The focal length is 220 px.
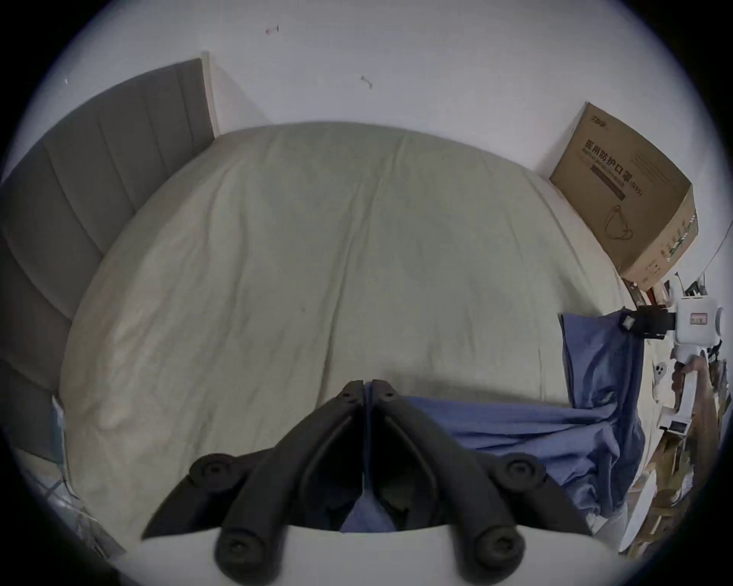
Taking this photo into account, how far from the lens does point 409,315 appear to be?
23.5cm

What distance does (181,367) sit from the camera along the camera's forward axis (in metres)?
0.170

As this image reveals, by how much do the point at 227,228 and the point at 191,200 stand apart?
17.3 cm

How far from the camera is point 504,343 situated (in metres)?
0.227

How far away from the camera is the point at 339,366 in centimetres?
19.9

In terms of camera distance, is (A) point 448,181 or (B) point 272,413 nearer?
(B) point 272,413

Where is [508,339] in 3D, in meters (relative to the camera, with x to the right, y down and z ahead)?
(0.177, 0.057, 0.230)

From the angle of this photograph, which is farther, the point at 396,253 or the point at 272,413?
the point at 396,253

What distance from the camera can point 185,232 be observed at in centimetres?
27.1

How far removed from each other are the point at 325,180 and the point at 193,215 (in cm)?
25.5

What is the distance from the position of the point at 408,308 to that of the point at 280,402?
0.165 meters

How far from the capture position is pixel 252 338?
20.1 cm

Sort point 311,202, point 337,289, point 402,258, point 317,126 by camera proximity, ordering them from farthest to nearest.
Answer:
point 317,126, point 311,202, point 402,258, point 337,289

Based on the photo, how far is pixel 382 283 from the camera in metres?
0.254

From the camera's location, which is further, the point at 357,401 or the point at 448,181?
the point at 448,181

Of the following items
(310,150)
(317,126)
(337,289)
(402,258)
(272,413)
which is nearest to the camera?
(272,413)

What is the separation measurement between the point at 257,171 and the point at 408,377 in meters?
0.476

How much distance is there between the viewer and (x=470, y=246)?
0.310 meters

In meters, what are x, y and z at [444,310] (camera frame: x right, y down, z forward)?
(0.090, 0.020, 0.243)

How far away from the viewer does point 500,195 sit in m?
0.434

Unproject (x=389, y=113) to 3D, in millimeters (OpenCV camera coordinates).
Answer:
(81, -647, 600)

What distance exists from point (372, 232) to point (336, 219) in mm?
58

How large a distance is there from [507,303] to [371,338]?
196 millimetres
